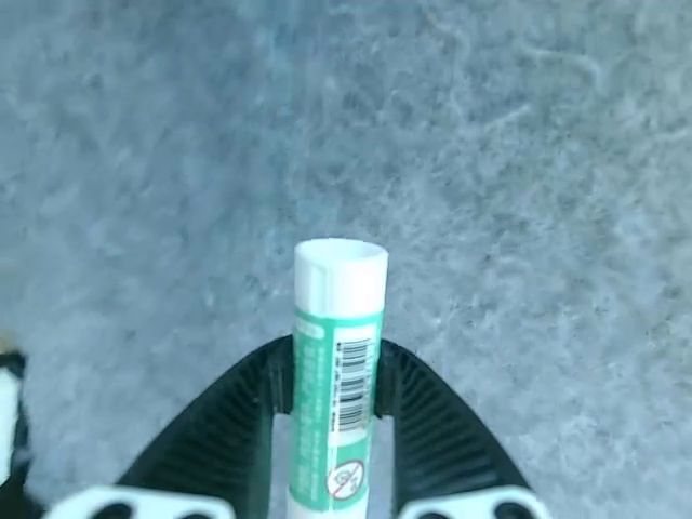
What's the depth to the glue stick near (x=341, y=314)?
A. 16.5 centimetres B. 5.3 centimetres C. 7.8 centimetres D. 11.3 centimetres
D
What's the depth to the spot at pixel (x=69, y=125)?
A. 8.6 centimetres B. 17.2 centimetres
B
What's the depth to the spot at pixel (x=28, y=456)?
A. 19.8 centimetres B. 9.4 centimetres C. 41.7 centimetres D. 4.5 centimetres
A
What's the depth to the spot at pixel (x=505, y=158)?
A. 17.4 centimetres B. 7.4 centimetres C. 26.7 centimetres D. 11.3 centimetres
A
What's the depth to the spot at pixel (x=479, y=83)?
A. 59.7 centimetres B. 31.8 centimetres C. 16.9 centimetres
C
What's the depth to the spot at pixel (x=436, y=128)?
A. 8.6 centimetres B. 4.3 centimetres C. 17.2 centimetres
C
